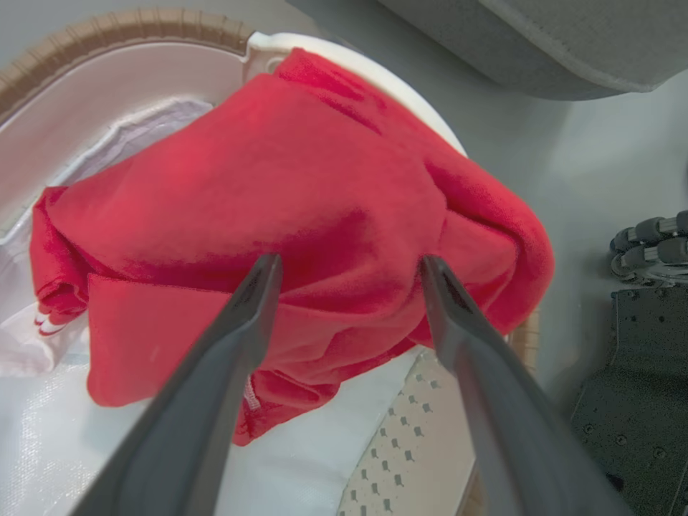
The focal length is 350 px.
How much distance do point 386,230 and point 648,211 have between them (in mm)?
600

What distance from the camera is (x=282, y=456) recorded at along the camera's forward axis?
0.23m

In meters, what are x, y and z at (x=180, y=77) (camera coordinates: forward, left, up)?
(0.180, 0.084, 0.092)

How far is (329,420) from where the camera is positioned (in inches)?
9.17

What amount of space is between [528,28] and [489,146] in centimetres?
18.8

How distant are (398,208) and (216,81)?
0.13 meters

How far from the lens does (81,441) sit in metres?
0.18

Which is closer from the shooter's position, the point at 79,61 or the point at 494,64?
the point at 79,61

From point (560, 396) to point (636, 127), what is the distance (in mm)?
433

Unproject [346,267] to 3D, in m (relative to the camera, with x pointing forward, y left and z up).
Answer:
(0.120, -0.001, -0.004)

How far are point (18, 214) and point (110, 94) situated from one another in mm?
75

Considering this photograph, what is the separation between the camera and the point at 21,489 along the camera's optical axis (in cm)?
16.8

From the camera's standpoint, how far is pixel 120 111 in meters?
0.18

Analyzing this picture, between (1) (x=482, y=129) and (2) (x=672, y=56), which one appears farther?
(1) (x=482, y=129)

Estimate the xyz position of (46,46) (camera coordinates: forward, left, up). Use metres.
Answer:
(0.144, 0.126, 0.090)

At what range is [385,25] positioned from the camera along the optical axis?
0.39 metres

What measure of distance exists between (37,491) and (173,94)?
0.23m

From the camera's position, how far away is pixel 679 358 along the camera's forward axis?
1.073 ft

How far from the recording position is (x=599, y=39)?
231 mm

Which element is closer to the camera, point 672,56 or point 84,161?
point 84,161

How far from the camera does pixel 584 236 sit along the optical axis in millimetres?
454

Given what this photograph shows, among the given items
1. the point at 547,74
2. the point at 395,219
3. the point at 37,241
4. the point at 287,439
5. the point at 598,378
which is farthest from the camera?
the point at 598,378

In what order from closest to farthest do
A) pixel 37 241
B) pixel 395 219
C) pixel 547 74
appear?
1. pixel 395 219
2. pixel 37 241
3. pixel 547 74
